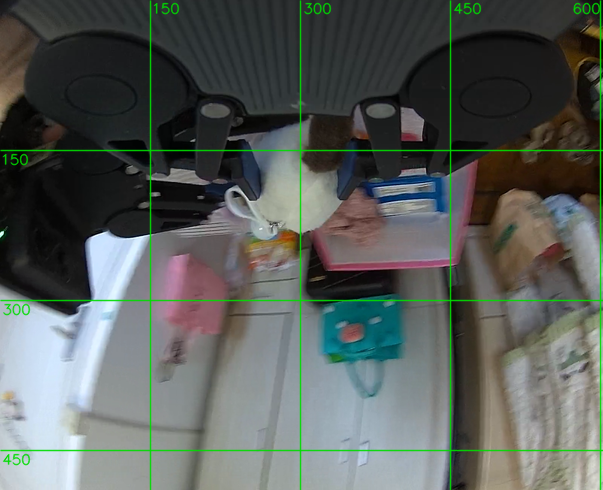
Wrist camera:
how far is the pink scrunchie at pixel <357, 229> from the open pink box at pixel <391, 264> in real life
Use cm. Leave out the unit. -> 7.6
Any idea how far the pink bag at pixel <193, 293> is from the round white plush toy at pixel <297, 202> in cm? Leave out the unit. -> 102.4
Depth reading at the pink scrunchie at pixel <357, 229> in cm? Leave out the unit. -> 42.5
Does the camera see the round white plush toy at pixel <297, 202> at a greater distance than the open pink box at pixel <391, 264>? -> no
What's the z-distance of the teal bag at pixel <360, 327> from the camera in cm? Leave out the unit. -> 92.6
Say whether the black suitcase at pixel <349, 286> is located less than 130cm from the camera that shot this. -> yes
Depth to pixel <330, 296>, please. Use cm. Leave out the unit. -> 105.4
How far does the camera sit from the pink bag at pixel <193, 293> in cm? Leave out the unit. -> 107.0
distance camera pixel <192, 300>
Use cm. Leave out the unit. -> 106.4
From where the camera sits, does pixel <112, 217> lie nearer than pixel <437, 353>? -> yes
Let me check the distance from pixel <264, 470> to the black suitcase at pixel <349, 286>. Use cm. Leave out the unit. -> 84.1
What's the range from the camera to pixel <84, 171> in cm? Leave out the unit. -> 11.7
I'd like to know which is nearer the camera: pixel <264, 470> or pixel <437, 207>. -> pixel <437, 207>
